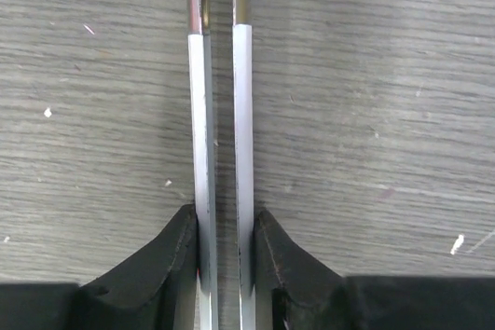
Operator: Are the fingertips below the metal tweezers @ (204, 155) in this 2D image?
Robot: Yes.
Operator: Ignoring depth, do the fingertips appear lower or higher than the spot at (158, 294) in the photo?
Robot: Higher.
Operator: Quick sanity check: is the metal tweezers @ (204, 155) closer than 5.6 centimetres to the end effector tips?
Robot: Yes.
